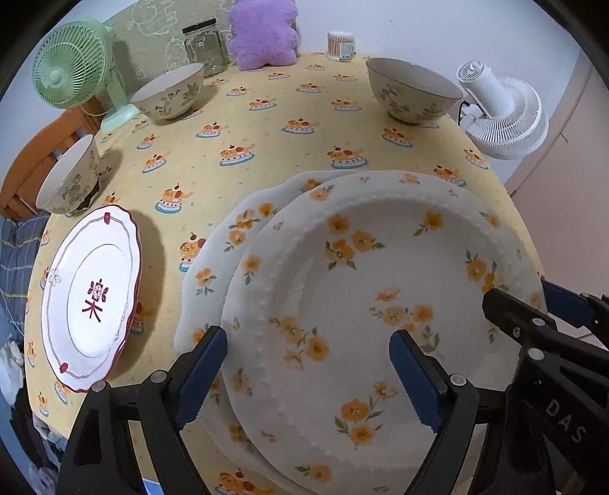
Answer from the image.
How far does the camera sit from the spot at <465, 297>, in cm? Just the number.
12.4
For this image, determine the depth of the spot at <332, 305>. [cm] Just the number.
13.3
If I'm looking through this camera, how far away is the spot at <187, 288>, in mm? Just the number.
125
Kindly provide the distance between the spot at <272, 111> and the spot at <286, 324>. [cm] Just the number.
27.3
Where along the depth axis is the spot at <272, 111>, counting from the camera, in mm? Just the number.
257
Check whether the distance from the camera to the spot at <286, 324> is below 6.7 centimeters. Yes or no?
No.
